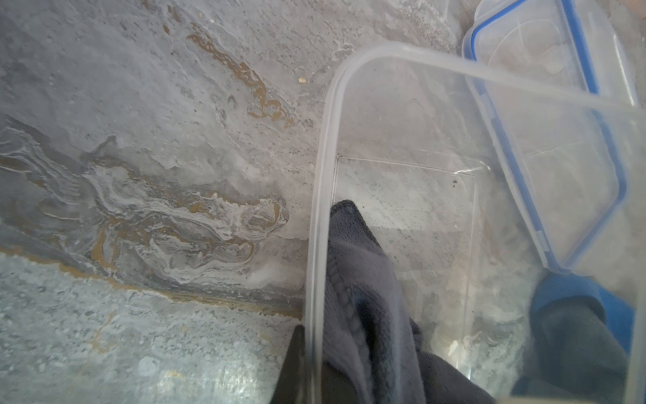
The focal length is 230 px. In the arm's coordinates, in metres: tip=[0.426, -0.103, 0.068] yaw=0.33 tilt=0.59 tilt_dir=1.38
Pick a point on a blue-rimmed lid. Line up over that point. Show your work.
Blue-rimmed lid: at (564, 167)
Spot straight below the gripper: (291, 294)
Error right in the image ≈ 0.280 m
Error up in the image ≈ 0.092 m
Image right, in the arm's axes = (cos(yaw), sin(yaw)) = (cos(0.33), sin(0.33)) = (0.946, 0.324)
Image up, in the arm's axes = (-sin(yaw), cos(yaw)) = (-0.324, 0.946)
Move = error right × image right + error up × image up = 0.280 × (0.946, 0.324) + 0.092 × (-0.324, 0.946) = (0.235, 0.178) m
New position = tip + move = (0.426, -0.103) + (0.235, 0.178) = (0.661, 0.075) m
Distance to move = √(0.235² + 0.178²) = 0.295 m
Lined up before the move (within 0.02 m)? 0.295 ≥ 0.02, so no
